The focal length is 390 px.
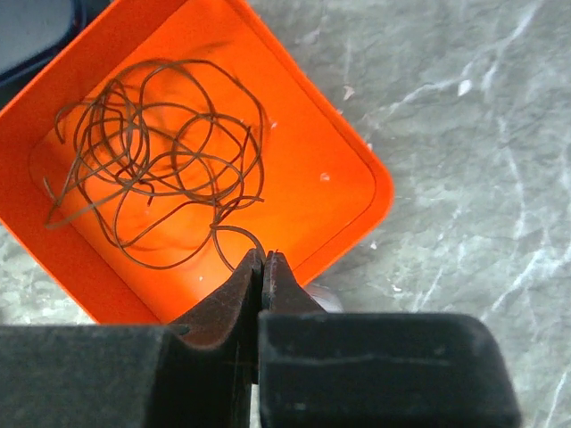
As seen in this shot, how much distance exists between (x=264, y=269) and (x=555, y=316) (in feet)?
0.858

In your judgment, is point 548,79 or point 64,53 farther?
point 548,79

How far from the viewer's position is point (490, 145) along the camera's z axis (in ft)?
0.865

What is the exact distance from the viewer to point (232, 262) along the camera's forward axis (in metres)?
0.274

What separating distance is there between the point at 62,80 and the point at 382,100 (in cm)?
19.9

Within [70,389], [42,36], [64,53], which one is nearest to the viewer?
[70,389]

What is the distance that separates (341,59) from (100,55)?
0.151 meters

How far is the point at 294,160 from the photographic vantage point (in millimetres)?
264

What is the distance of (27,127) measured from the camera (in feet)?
0.777

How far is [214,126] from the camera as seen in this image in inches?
10.30

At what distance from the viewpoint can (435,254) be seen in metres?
0.273

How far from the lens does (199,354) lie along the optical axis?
4.4 centimetres

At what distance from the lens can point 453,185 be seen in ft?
0.877

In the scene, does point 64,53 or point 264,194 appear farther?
point 264,194

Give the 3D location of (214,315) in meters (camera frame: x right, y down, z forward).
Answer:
(-0.015, 0.022, 0.083)

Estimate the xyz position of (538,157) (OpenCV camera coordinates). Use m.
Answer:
(0.174, -0.039, 0.264)

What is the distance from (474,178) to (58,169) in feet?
0.946
